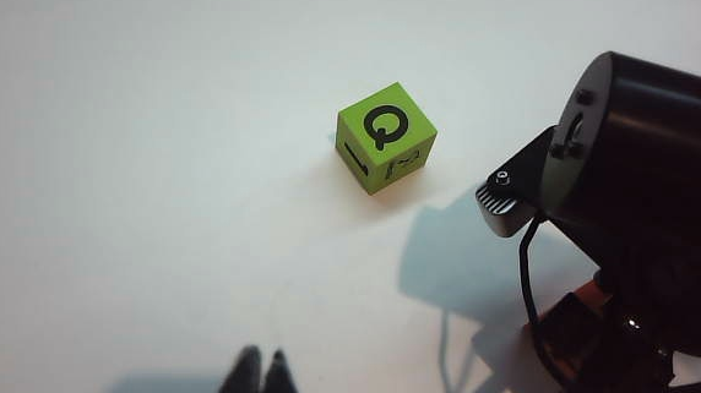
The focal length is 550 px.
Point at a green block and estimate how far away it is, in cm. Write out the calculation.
Location: (386, 136)
Edge pixels: (344, 159), (423, 115)
Span in pixels = sqrt((423 - 344)^2 + (159 - 115)^2) = 90 px
Real span ≈ 6.9 cm
Depth = focal length * real span / span in pixels = 550 * 6.9 / 90 = 42.2 cm
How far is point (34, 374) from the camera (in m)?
0.361
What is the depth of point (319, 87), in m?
0.469
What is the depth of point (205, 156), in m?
0.437
